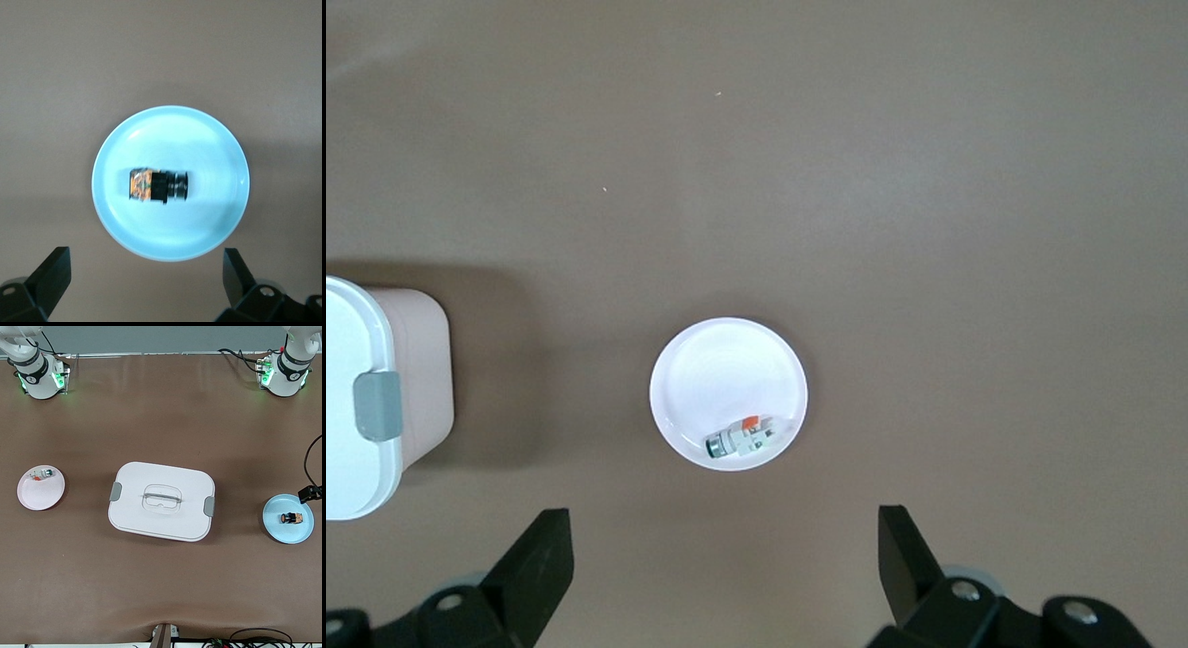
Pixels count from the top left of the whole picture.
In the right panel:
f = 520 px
Ignoring left-right and up-down, how far ahead of the fingers along the approach axis is the white switch seen at column 740, row 435? A rough figure will do.
43cm.
